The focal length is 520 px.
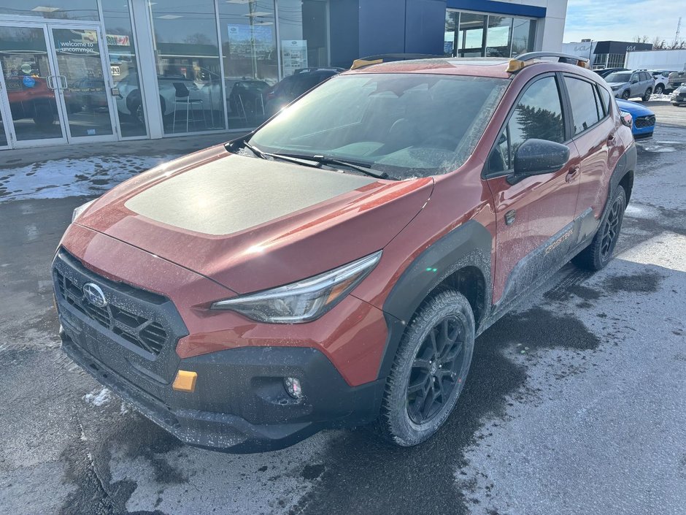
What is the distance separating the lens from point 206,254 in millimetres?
2033

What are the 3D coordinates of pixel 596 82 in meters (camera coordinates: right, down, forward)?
(2.04, -1.40, 4.18)

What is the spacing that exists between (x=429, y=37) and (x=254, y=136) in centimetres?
1364

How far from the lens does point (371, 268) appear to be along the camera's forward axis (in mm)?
2039

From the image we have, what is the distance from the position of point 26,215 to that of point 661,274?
6.81 m

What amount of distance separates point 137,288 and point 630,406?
2.59 m

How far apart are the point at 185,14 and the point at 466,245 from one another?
1177 centimetres

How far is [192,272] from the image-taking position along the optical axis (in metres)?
1.97

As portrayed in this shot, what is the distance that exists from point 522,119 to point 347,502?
2244 millimetres

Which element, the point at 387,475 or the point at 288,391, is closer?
the point at 288,391

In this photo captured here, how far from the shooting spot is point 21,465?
242 centimetres

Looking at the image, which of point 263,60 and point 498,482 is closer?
point 498,482

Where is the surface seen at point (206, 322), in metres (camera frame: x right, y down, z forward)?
(-0.49, 0.24, 1.89)

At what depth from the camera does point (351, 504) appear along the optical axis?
2.20m

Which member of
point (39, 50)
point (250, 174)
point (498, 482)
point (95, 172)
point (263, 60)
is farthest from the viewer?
point (263, 60)

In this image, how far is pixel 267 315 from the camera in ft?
6.26

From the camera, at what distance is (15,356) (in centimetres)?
328

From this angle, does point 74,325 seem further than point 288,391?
Yes

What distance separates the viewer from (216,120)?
1307 cm

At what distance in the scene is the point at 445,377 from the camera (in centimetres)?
267

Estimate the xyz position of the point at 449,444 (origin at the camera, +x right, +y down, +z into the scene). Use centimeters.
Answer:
(52, 92, 255)

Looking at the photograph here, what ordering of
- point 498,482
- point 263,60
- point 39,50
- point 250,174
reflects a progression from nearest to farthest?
point 498,482 → point 250,174 → point 39,50 → point 263,60

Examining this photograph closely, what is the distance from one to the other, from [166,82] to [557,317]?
35.5ft
